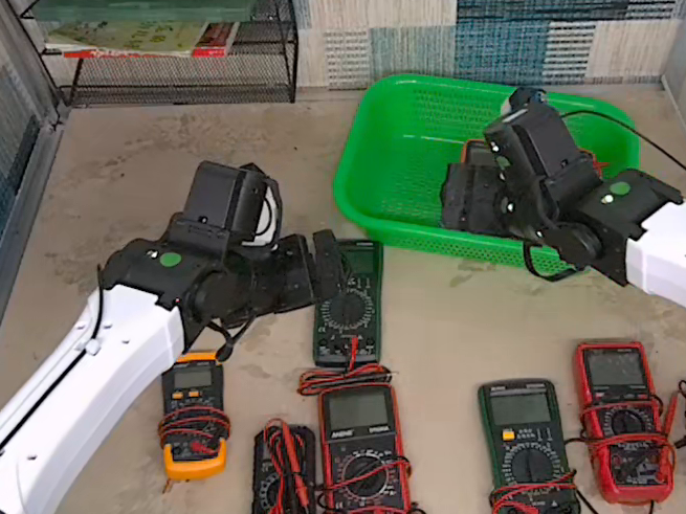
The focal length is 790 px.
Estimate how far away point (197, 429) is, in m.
0.855
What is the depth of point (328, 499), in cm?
82.2
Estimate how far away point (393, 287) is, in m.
1.016
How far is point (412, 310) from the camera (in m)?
0.984
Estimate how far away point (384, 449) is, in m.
0.853
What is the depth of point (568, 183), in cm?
65.2
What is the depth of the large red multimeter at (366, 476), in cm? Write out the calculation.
Real size ≈ 9.5 cm
Edge pixels: (320, 481), (411, 470)
Apparent size = √((411 − 320)² + (481 − 470)²) = 92 px
Depth = focal length × real size ÷ apparent size = 790 × 9.5 ÷ 92 = 81.6 cm
